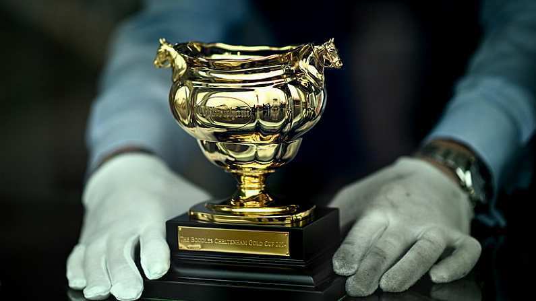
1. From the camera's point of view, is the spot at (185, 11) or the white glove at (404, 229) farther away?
The spot at (185, 11)
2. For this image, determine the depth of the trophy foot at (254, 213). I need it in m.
0.912 meters
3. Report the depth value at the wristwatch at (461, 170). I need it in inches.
42.0 inches
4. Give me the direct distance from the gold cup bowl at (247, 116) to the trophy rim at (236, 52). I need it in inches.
3.4 inches
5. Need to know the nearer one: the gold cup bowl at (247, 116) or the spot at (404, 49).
The gold cup bowl at (247, 116)
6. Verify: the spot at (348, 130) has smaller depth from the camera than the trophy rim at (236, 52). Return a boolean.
False
